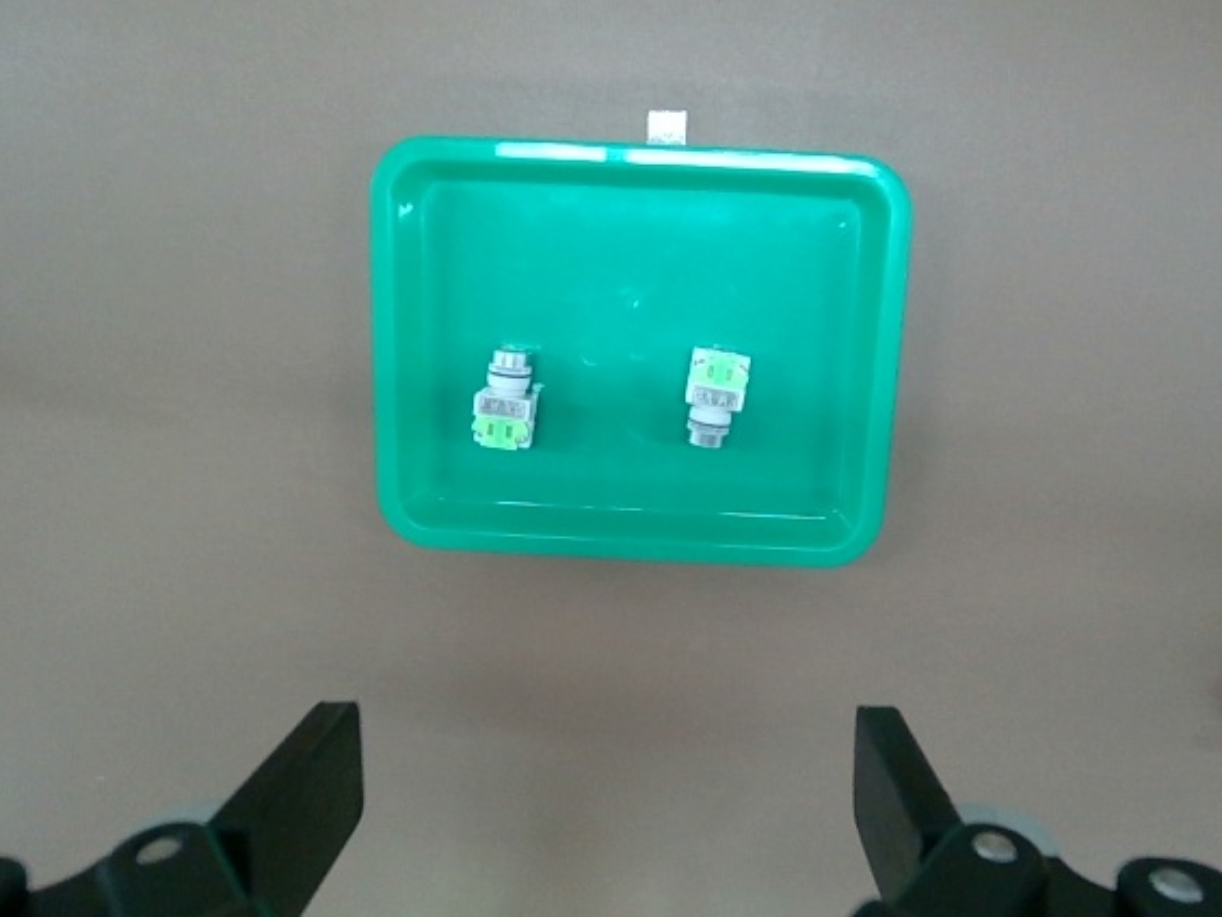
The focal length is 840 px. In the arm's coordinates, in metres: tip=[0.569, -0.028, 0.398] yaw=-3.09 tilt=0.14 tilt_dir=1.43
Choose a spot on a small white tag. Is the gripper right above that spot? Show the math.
Small white tag: at (665, 122)
Where the gripper would land: (664, 365)
Gap right in the picture ≈ 0.004 m
Gap up in the picture ≈ 0.156 m
Picture right, in the arm's axes = (cos(yaw), sin(yaw)) = (cos(-3.09), sin(-3.09)) = (-0.999, -0.052)
Picture up, in the arm's axes = (-sin(yaw), cos(yaw)) = (0.052, -0.999)
Move = gap right · picture right + gap up · picture up = 0.004 · (-0.999, -0.052) + 0.156 · (0.052, -0.999) = (0.004, -0.156) m
Target = tip + move = (0.569, -0.028) + (0.004, -0.156) = (0.573, -0.184) m
Distance to move = √(0.004² + (-0.156)²) = 0.156 m
Lined up (within 0.02 m)? 0.156 ≥ 0.02, so no
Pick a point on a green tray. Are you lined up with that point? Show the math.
Green tray: at (582, 256)
Where the gripper would land: (664, 365)
Gap right in the picture ≈ -0.051 m
Gap up in the picture ≈ 0.073 m
Picture right, in the arm's axes = (cos(yaw), sin(yaw)) = (cos(-3.09), sin(-3.09)) = (-0.999, -0.052)
Picture up, in the arm's axes = (-sin(yaw), cos(yaw)) = (0.052, -0.999)
Move = gap right · picture right + gap up · picture up = -0.051 · (-0.999, -0.052) + 0.073 · (0.052, -0.999) = (0.055, -0.070) m
Target = tip + move = (0.569, -0.028) + (0.055, -0.070) = (0.624, -0.098) m
Distance to move = √(0.055² + (-0.070)²) = 0.089 m
Lined up (within 0.02 m)? 0.089 ≥ 0.02, so no
